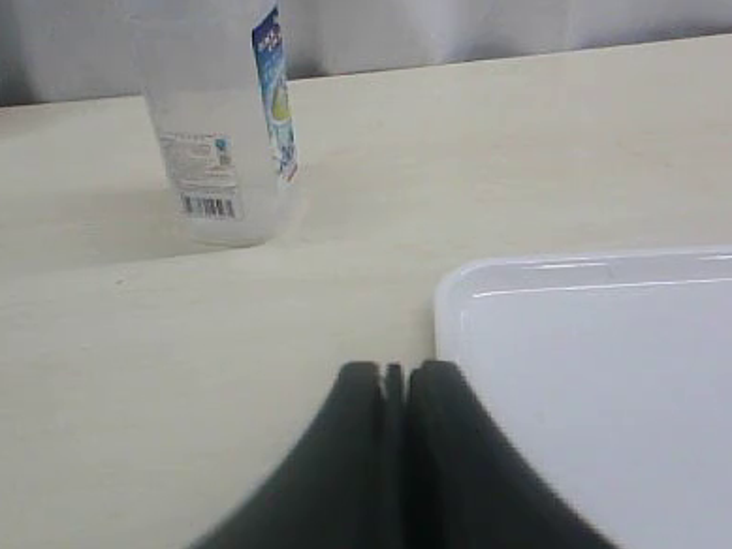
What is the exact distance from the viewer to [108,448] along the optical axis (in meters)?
0.39

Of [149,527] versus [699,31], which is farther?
[699,31]

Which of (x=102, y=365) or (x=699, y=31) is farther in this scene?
(x=699, y=31)

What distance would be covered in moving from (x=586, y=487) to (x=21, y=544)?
0.685ft

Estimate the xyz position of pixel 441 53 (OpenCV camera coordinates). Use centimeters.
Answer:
(5.6, -16.3, 67.4)

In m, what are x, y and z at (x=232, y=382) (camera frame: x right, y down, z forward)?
(-0.059, 0.048, 0.416)

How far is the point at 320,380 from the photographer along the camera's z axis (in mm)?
411

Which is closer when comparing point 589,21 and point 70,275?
point 70,275

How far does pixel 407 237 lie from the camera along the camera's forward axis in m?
0.50

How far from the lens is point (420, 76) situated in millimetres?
665

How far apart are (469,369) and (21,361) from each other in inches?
8.20

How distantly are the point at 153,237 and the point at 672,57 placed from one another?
387 mm

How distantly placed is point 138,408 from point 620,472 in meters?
0.20

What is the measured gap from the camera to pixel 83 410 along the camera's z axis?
41.1 centimetres

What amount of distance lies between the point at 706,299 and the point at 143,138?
37.9 cm

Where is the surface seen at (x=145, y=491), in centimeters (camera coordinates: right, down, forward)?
(-8.5, 8.4, 36.9)

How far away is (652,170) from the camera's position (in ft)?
1.73

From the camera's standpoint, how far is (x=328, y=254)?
49.1cm

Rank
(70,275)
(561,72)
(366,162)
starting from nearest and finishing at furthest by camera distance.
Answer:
1. (70,275)
2. (366,162)
3. (561,72)

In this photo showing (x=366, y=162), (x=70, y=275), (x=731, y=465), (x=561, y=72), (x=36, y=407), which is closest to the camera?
(x=731, y=465)

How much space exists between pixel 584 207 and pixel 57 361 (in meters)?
0.28

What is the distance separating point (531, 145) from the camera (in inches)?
22.26

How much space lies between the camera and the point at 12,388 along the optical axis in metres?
0.43
